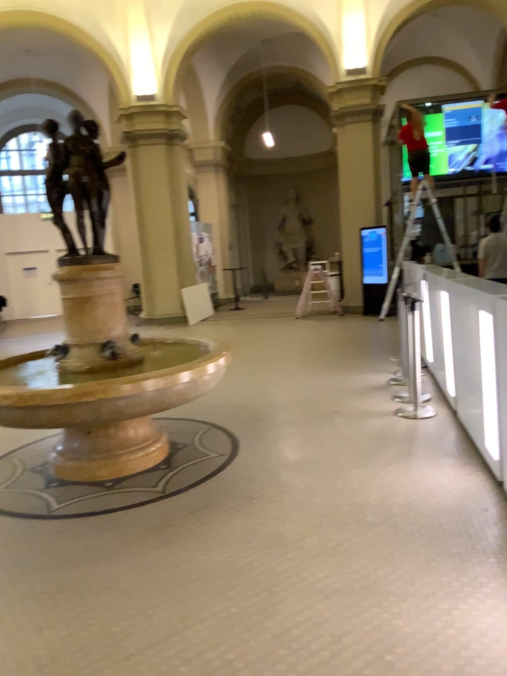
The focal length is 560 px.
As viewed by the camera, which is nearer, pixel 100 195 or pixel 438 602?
pixel 438 602

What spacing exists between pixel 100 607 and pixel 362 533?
133 centimetres

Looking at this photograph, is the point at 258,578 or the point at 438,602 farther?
the point at 258,578

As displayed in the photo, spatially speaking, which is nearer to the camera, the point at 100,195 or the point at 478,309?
the point at 478,309

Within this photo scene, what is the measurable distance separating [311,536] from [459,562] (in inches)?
29.0

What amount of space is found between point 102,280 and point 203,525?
1878 millimetres

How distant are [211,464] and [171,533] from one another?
0.95 metres

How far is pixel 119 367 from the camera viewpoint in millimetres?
4145

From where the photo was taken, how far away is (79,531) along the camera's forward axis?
3188mm

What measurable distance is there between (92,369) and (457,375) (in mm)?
2637

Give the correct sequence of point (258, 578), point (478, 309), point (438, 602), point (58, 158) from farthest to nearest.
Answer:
point (58, 158)
point (478, 309)
point (258, 578)
point (438, 602)

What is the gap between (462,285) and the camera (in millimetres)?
3924

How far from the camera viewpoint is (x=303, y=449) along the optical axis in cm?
418

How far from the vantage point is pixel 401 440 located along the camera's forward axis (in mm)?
4195

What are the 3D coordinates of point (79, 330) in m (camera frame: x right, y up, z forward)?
(-1.26, 0.04, 4.03)

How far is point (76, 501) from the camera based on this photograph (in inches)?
140

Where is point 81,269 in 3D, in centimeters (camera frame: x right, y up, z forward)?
(-122, 47, 396)

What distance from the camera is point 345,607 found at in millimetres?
2340

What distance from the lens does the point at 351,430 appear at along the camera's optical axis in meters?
4.51

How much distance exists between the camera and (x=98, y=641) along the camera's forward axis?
2.25 meters

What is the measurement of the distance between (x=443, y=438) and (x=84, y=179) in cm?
324

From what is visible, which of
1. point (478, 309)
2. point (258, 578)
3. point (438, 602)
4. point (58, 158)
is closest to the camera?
point (438, 602)

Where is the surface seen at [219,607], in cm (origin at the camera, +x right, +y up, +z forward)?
(-15, -116, 240)
